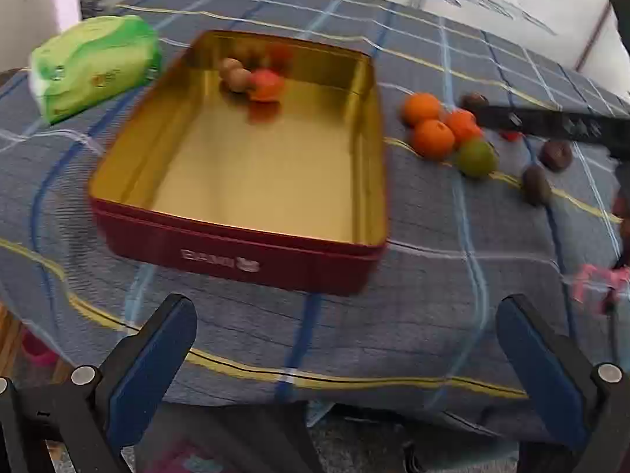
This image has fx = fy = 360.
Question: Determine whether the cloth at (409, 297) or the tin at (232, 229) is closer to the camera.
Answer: Should be the tin.

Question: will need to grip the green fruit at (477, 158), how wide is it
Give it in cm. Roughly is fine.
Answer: Probably around 4 cm.

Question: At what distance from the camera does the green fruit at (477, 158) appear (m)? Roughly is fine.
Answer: 0.30 m, roughly.

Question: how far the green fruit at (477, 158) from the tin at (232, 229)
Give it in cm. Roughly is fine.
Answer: ~22 cm

